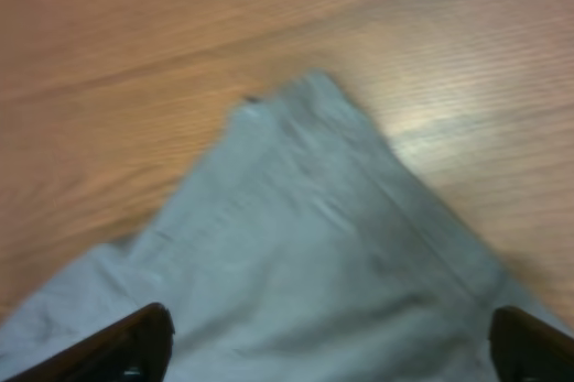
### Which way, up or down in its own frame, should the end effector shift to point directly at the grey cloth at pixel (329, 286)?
It's down.

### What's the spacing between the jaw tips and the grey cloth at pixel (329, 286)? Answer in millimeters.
I'd put it at 197mm.

